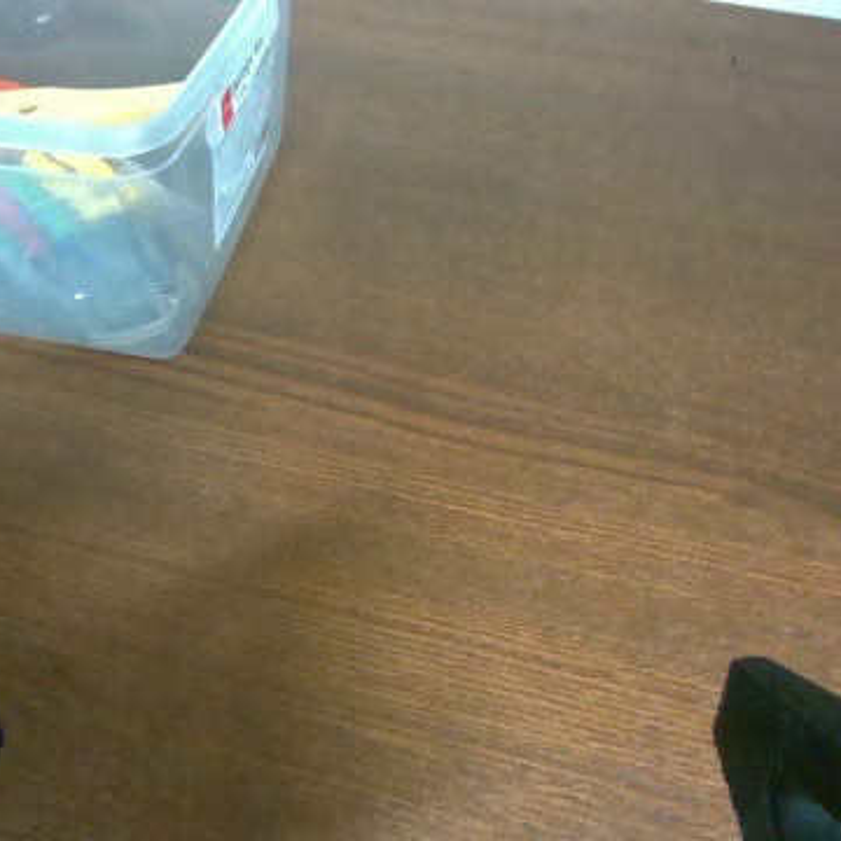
In image space, the end effector points at the white label after moving up.
The separation between the fingertips and the container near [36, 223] measures 7 inches.
Projected onto the approach axis, the distance from the fingertips to the white label comes to 8 inches.
